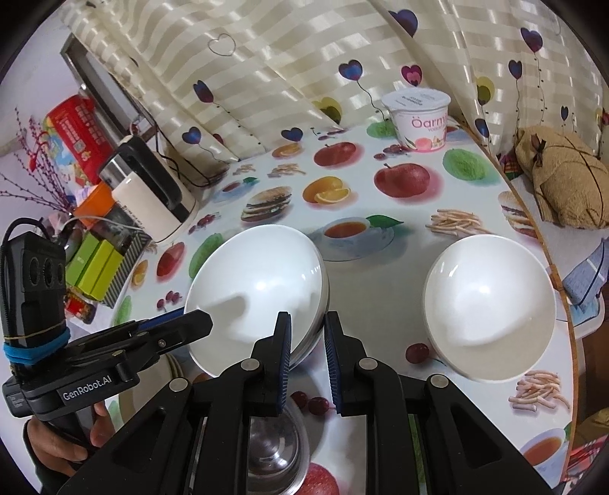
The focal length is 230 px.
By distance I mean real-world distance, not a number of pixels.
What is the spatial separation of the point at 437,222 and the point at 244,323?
23.1 centimetres

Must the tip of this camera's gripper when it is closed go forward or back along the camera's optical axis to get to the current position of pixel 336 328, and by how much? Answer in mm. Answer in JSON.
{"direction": "back", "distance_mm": 25}

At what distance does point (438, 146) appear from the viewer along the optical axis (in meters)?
0.305

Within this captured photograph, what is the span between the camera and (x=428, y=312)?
136mm

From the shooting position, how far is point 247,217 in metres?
0.385

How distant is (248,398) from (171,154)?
2.002ft

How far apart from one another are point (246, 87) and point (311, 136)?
19.0cm

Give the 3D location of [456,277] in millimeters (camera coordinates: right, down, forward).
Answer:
(117, 15, 152)

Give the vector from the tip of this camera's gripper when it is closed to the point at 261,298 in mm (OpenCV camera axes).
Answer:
(-35, -5, 54)

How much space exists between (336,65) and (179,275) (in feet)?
1.605

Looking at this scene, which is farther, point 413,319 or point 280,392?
point 413,319

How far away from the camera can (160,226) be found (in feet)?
1.399

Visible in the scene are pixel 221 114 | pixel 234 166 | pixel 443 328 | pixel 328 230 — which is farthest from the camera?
pixel 234 166

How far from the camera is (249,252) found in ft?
0.587

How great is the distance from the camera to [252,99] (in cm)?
38.9

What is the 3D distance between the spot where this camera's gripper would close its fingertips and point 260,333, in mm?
58

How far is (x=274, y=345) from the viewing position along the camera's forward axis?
9.1cm

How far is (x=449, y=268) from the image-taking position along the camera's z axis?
5.88 inches

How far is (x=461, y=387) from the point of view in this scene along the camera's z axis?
0.138 m

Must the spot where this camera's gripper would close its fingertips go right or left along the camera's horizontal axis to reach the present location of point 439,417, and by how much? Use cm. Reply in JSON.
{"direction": "right", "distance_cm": 3.8}

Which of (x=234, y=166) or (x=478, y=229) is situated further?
(x=234, y=166)

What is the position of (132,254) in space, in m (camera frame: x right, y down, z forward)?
(-0.455, -0.012, 0.500)

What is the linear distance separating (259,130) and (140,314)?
468mm

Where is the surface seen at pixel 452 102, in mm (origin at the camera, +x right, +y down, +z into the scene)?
(292, -307, 315)

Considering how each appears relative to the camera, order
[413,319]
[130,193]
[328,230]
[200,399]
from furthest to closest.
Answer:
[130,193] → [328,230] → [413,319] → [200,399]

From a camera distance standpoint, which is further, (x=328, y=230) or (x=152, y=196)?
(x=152, y=196)

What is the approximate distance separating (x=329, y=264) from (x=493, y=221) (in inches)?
8.15
